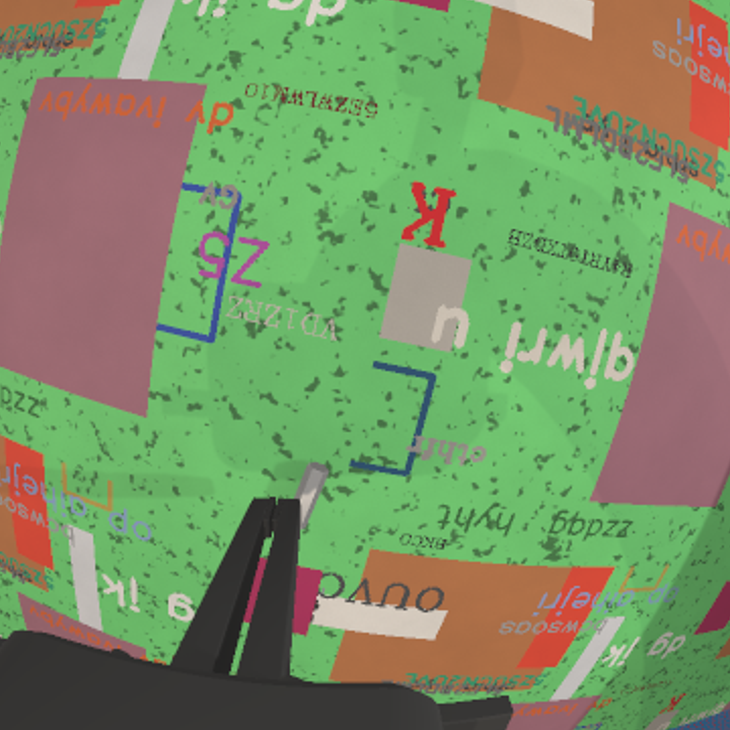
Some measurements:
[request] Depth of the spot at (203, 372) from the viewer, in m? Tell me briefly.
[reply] That's 0.176 m.
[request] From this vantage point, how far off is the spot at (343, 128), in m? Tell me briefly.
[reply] 0.155 m or so.
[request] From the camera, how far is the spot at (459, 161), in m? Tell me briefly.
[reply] Estimated at 0.158 m.
